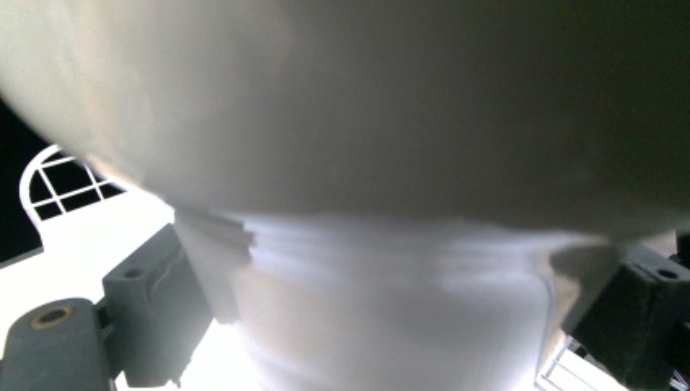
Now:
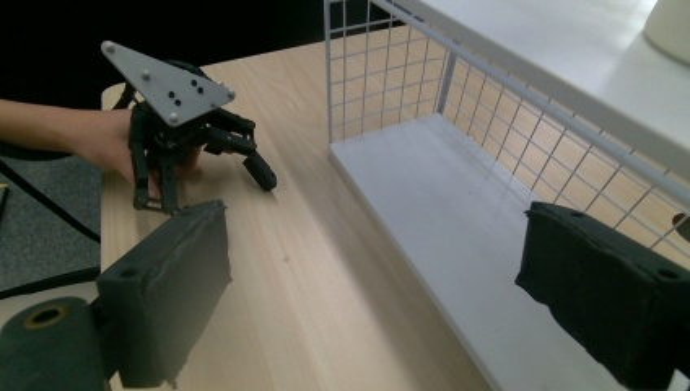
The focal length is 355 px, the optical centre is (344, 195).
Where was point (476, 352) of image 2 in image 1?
out of view
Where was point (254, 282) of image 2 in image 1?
out of view
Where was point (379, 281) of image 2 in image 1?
out of view
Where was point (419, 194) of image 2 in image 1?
out of view
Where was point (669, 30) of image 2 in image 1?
out of view
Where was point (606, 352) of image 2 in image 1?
on the gripper
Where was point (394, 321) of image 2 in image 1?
out of view
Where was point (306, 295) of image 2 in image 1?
out of view
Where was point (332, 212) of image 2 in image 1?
out of view
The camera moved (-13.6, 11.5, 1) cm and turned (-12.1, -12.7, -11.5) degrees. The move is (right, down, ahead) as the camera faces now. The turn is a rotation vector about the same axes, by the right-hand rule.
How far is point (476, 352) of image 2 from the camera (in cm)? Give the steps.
Same point in image 1: out of view, so can't triangulate
Depth: about 24.4 cm
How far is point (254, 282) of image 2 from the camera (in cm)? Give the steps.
Same point in image 1: out of view, so can't triangulate
Depth: about 29.7 cm
